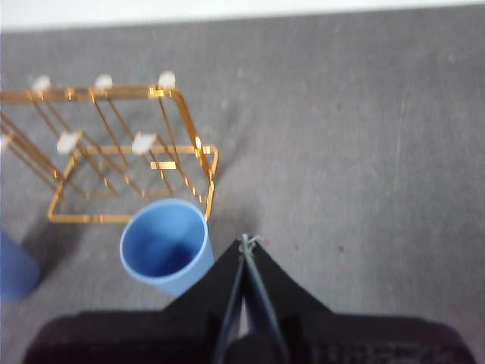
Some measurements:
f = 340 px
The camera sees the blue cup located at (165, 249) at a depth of 0.391m.
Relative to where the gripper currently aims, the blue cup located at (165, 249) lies 0.094m to the left and 0.142m down.
